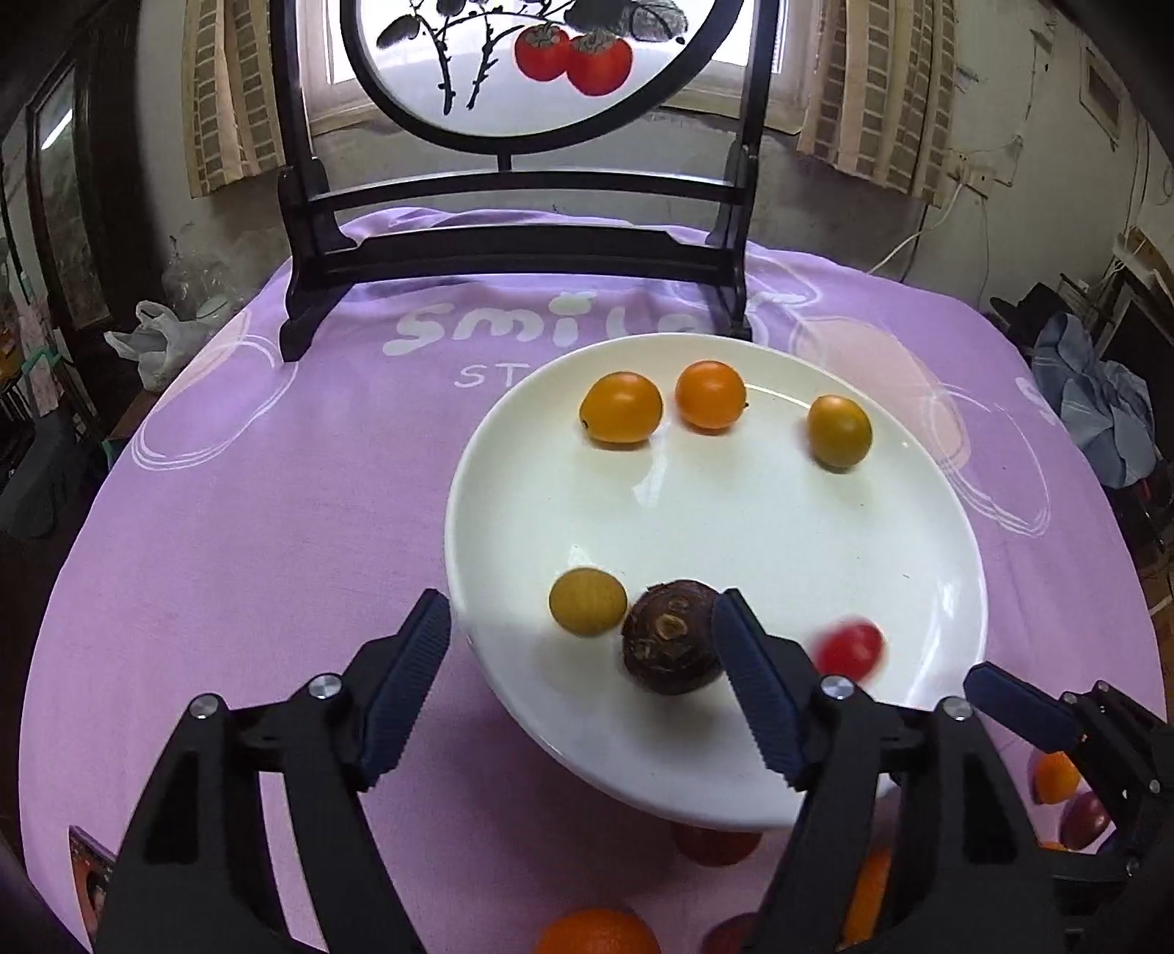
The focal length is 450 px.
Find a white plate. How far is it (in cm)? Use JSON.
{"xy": [734, 529], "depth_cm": 20.5}
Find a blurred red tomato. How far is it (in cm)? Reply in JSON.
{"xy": [850, 650], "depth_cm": 14.8}
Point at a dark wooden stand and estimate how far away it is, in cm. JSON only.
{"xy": [514, 243], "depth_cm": 31.1}
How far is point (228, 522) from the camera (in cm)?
19.3
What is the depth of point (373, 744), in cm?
6.4
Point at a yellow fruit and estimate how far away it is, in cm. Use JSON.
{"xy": [588, 602], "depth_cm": 16.3}
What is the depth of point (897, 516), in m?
0.21
